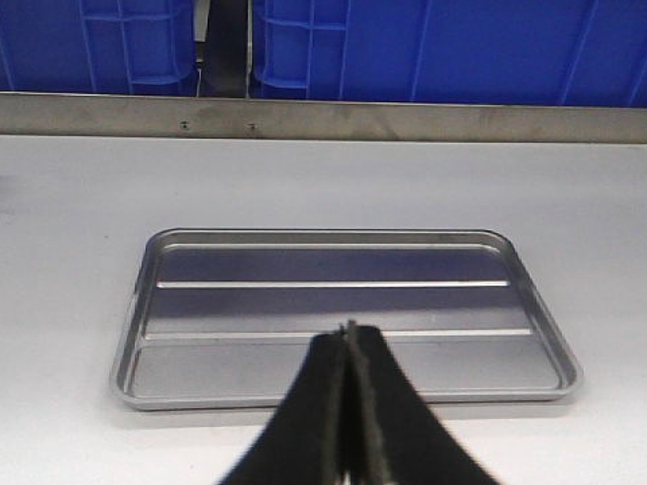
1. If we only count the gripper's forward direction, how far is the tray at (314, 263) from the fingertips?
11.4 inches
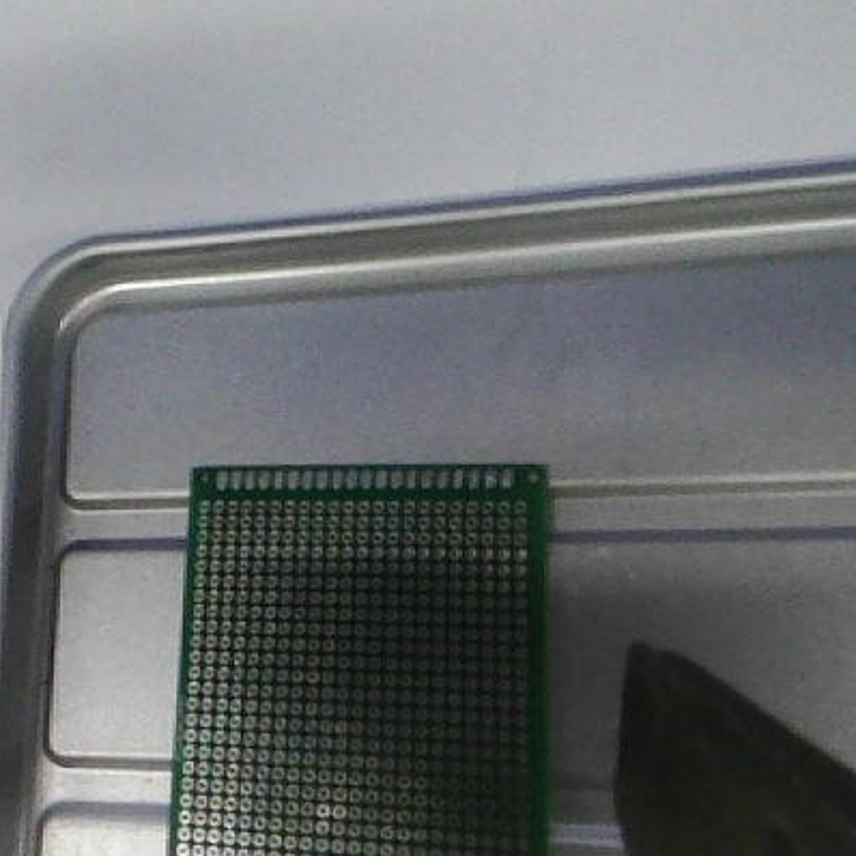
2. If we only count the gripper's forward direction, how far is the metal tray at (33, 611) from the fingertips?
2.8 inches
